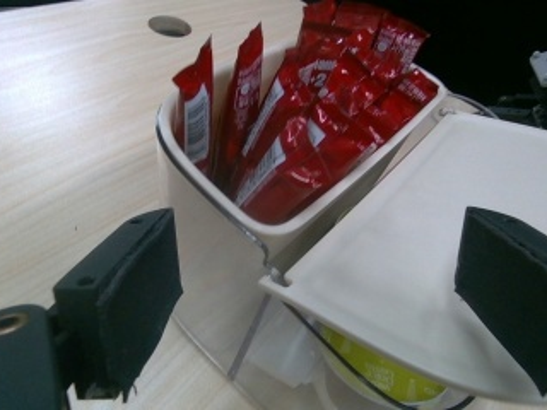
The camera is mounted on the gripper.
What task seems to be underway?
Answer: The gripper seems to be reaching towards a container, perhaps to move its lid or handle what's inside.
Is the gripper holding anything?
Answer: No, its dark jaws are open and don't appear to be holding anything.
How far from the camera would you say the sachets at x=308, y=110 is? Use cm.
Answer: 13.5 centimetres.
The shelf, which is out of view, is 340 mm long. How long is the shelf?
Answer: The shelf is 340 mm long.
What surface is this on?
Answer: A light wood-grain tabletop
